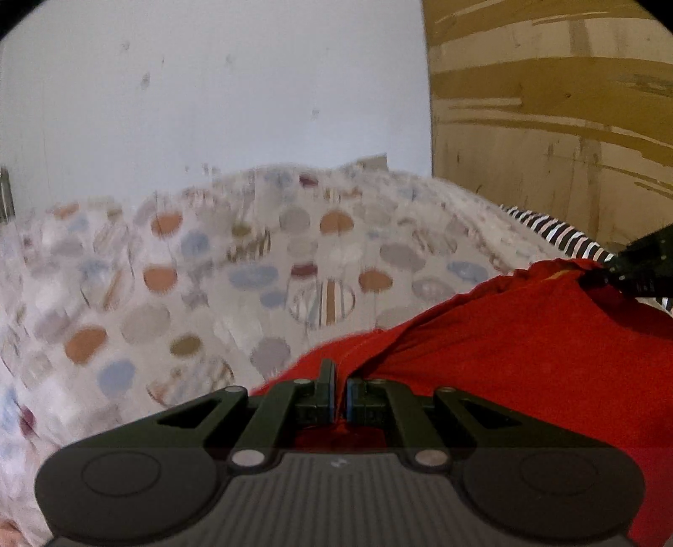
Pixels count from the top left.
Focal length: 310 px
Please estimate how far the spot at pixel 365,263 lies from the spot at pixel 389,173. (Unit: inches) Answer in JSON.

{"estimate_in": 18.9}

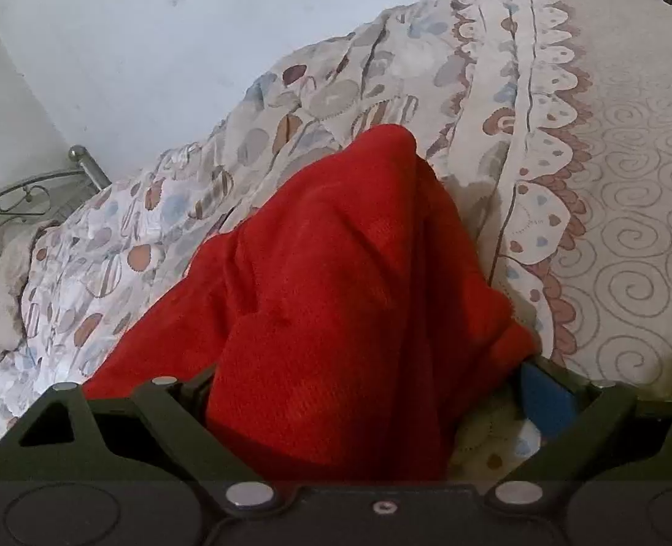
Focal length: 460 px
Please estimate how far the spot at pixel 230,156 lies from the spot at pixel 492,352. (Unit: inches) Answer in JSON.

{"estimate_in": 24.0}

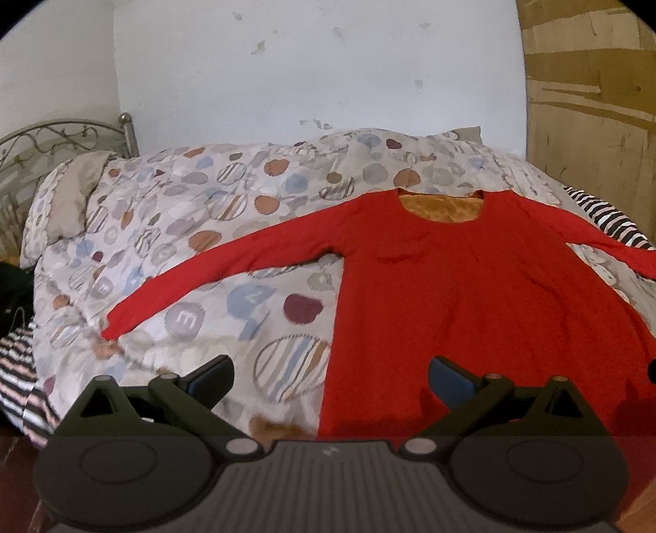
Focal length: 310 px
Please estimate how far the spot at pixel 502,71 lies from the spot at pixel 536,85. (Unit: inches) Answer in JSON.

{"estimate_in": 7.7}

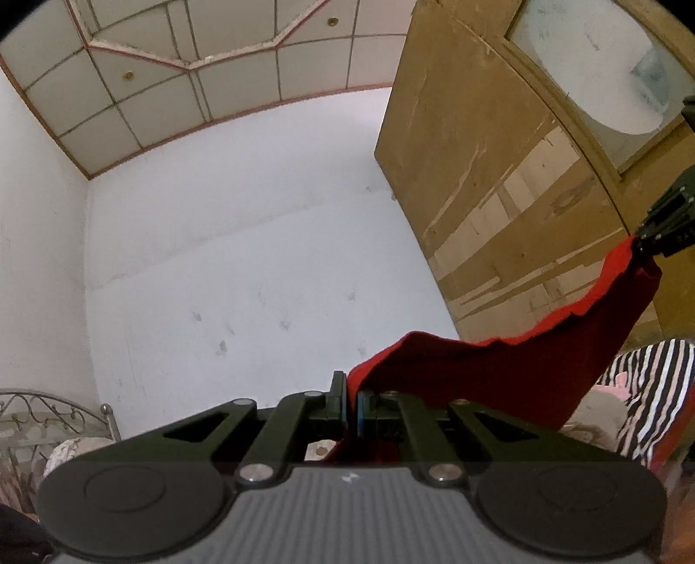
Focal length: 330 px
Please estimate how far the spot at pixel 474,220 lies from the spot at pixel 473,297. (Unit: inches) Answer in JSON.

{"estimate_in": 17.4}

